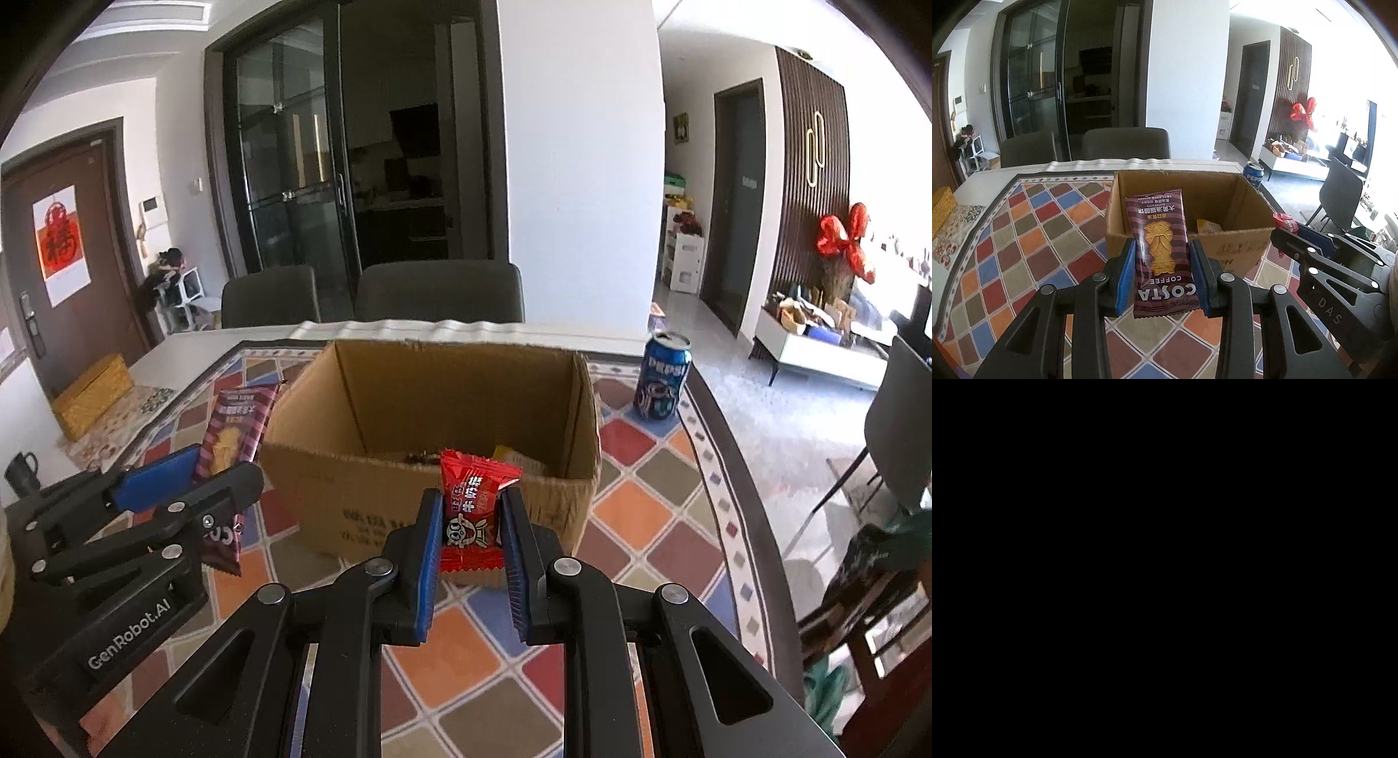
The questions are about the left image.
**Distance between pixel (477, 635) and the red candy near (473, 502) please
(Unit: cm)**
It's about 19.8 cm.

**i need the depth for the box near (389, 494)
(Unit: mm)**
209 mm.

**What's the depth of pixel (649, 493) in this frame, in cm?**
Pixel (649, 493) sits about 34.1 cm away.

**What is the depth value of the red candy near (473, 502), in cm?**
About 11.3 cm from the camera.

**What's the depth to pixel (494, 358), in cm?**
Roughly 30.4 cm from the viewpoint.

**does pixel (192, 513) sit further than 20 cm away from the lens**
nope

